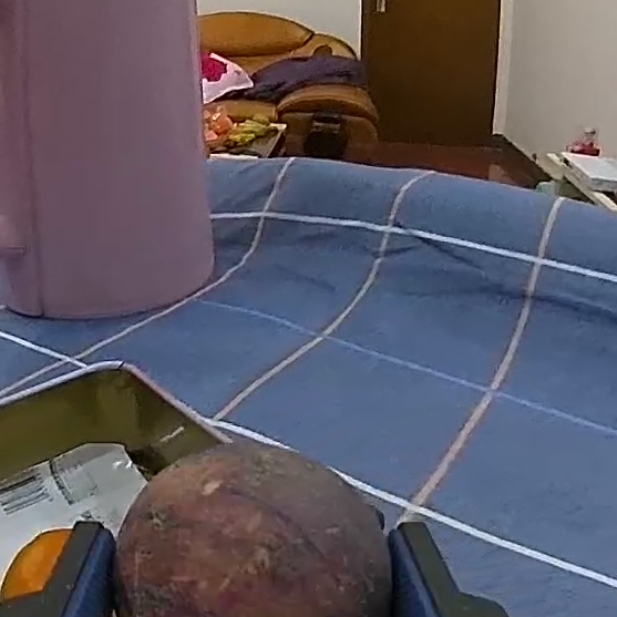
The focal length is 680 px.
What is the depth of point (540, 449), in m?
0.260
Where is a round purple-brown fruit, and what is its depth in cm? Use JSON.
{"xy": [252, 597], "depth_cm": 9.5}
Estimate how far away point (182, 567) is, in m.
0.099
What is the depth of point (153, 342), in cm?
34.2
